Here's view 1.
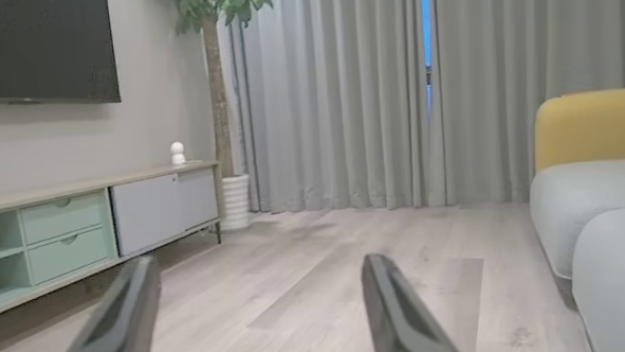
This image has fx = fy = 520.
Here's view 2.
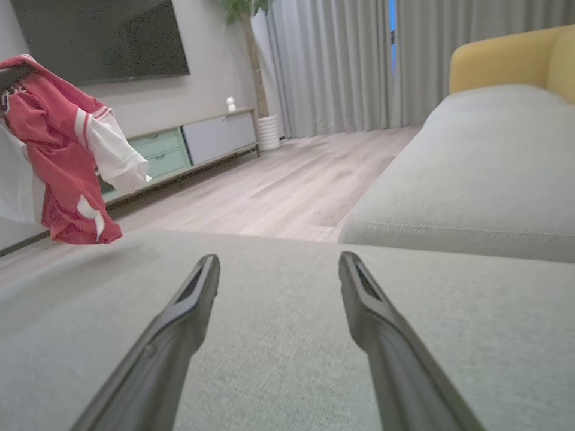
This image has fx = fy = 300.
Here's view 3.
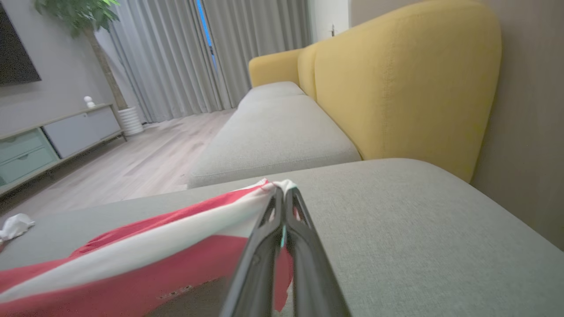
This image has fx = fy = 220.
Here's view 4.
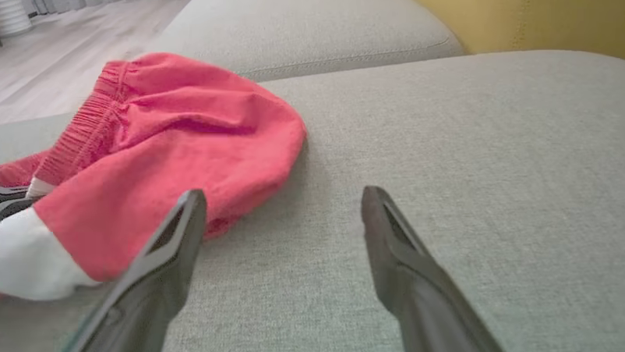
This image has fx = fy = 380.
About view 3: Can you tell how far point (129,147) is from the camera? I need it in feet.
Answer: Point (129,147) sits about 8.2 feet away.
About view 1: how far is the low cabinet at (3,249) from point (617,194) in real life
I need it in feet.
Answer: Around 6.6 feet.
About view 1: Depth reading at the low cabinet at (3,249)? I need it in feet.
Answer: Close to 5.6 feet.
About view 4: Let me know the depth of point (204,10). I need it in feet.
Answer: It's roughly 2.7 feet from the lens.
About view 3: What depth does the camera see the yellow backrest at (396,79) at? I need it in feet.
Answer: Looks like 1.7 feet.
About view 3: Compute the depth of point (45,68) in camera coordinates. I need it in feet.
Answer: 7.1 feet from the camera.
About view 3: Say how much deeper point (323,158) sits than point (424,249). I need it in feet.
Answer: That's about 1.3 feet.
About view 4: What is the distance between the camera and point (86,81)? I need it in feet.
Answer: Estimated at 5.4 feet.
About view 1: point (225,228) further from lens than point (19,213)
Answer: yes
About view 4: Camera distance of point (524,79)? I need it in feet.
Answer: It's roughly 1.2 feet from the lens.
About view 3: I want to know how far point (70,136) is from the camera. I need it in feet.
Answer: The depth is 6.6 feet.
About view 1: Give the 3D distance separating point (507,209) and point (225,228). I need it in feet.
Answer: 5.8 feet or so.
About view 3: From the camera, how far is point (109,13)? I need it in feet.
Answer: The camera is 8.0 feet from point (109,13).
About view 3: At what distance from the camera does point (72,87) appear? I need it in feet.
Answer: About 8.1 feet from the camera.
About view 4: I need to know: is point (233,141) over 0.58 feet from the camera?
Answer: yes
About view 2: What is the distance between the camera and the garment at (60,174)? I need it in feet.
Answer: It's roughly 1.2 feet from the lens.
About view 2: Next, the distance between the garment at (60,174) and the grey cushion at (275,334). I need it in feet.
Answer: Around 1.1 feet.
